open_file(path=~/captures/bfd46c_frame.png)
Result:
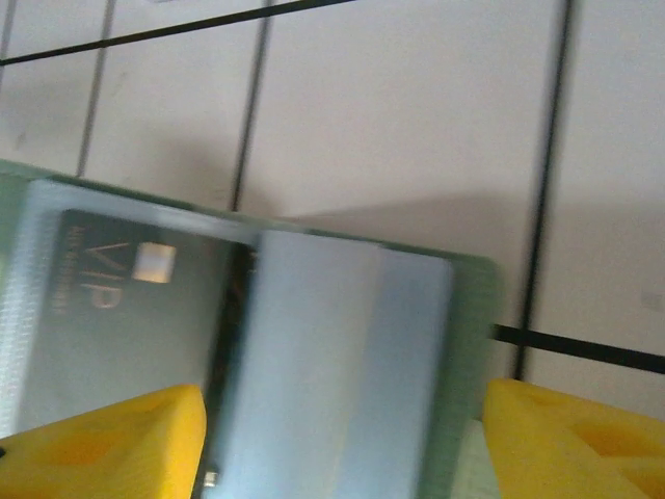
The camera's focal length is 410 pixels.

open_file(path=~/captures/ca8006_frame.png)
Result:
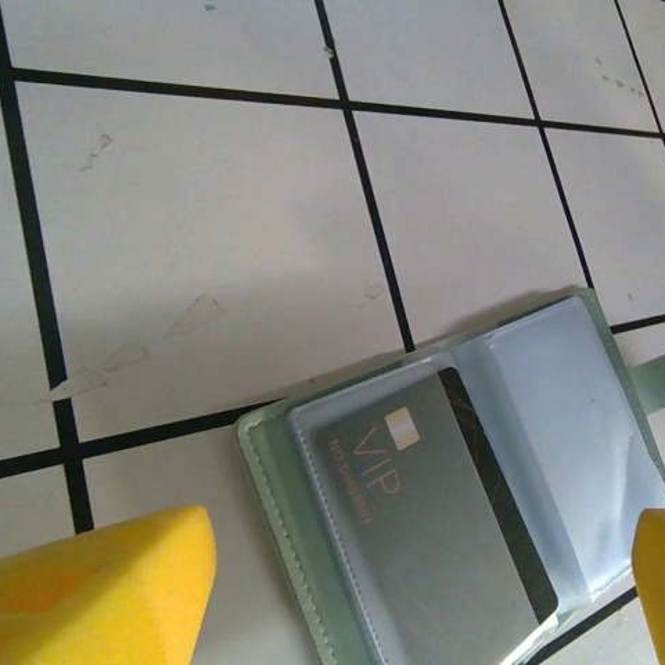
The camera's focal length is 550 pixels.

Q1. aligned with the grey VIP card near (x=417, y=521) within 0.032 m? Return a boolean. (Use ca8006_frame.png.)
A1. False

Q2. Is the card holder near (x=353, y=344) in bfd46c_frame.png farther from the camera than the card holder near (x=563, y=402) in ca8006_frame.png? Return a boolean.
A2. False

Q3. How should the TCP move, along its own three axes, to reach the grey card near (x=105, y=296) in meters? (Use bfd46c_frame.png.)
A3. Left 0.066 m / up 0.010 m / forward 0.029 m

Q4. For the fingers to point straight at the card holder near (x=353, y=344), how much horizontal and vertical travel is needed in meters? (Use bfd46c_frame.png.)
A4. Right 0.004 m / up 0.002 m

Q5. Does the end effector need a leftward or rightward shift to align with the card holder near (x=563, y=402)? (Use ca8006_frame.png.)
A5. Right

